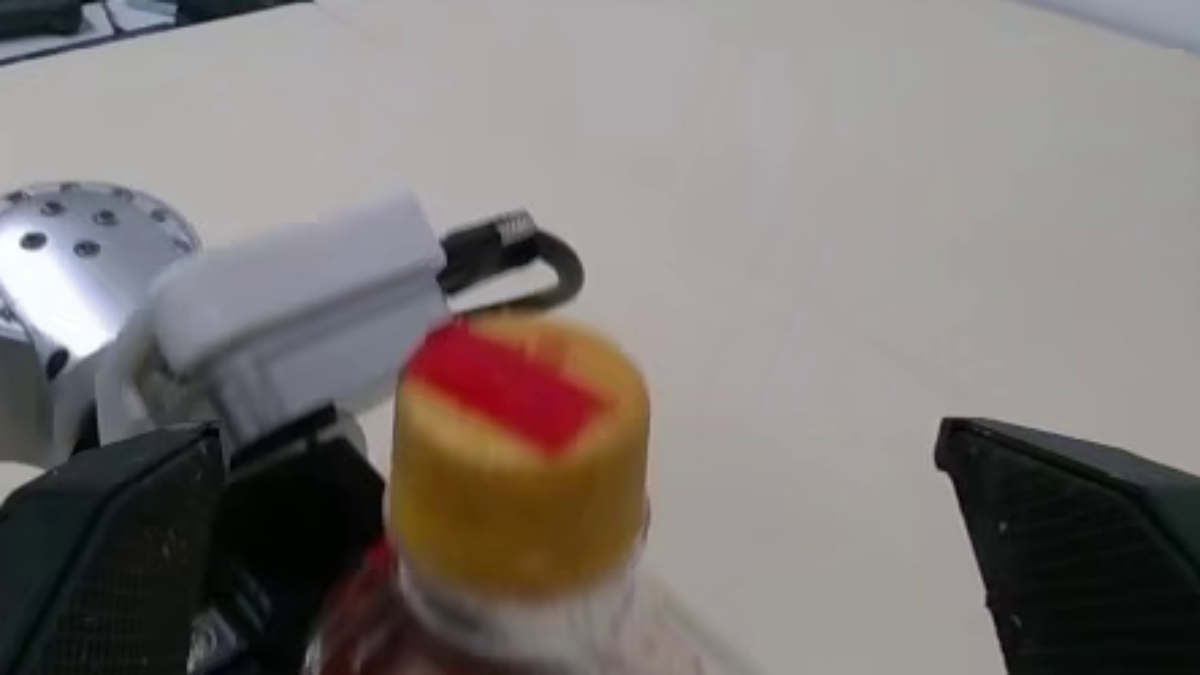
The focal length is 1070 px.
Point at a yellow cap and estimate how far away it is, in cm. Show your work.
Location: (524, 418)
Endpoints: (511, 597), (527, 319)
Apparent span = sqrt((527 - 511)^2 + (597 - 319)^2) = 278 px
True span: about 3.2 cm
Depth = focal length * true span / apparent span = 1070 * 3.2 / 278 = 12.3 cm
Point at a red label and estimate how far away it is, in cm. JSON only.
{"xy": [469, 367], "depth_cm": 11.8}
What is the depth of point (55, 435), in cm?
22.8
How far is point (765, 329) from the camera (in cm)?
41.7
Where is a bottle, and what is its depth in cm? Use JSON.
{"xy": [510, 611], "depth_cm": 12.2}
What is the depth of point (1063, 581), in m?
0.083
